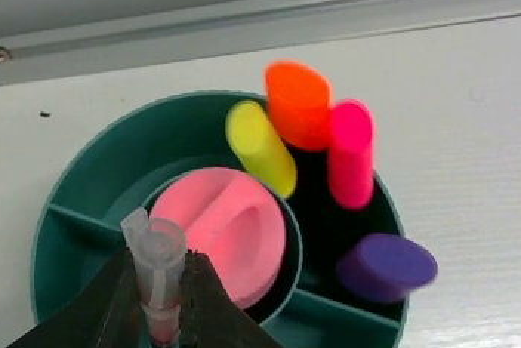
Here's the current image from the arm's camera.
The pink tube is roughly 0.6 in across.
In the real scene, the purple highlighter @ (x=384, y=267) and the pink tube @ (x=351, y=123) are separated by 1.9 in, point to point.
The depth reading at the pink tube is 7.6 in.
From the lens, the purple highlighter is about 7.3 in away.
